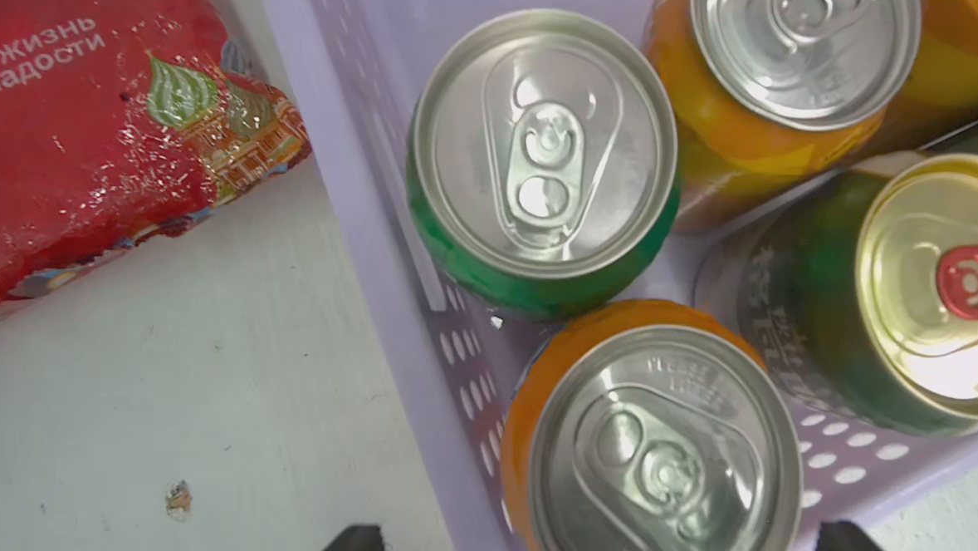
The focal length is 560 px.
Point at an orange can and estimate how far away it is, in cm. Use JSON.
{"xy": [650, 460], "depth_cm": 11.0}
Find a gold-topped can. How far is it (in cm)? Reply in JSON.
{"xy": [910, 291], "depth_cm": 12.8}
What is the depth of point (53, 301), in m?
0.210
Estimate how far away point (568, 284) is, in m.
0.118
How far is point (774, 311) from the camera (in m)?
0.156
